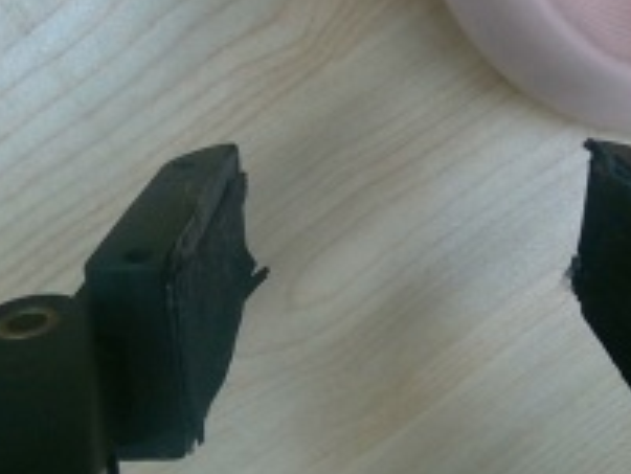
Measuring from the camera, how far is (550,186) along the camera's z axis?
0.596 ft

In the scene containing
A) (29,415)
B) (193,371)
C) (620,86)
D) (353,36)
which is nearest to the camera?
(29,415)

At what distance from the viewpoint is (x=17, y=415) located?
65 millimetres

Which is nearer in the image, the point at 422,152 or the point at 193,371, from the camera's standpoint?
the point at 193,371

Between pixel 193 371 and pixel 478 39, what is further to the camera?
pixel 478 39

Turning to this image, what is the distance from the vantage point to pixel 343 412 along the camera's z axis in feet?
0.63

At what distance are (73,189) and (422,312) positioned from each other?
0.10 metres

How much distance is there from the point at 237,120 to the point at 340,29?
37 millimetres

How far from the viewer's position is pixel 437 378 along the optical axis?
190mm

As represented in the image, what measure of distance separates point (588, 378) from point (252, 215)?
104 millimetres

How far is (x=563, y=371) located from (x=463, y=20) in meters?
0.10

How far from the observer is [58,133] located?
188 millimetres

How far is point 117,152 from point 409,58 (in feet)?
0.27

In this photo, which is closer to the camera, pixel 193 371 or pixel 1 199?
pixel 193 371

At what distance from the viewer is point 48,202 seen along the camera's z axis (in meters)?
0.19

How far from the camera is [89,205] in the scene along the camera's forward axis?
0.624ft

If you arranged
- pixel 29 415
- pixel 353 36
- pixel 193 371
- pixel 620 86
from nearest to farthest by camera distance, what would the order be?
pixel 29 415, pixel 193 371, pixel 620 86, pixel 353 36

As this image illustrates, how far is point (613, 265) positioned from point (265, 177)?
0.346 feet

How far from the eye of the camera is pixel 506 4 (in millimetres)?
154

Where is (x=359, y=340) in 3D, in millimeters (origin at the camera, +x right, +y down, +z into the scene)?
(13, 29, 190)

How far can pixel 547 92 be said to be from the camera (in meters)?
0.17

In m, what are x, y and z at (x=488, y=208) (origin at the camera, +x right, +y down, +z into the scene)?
(0.047, -0.008, 0.183)

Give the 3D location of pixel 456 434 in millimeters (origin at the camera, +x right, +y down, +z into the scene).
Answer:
(40, 56, 192)
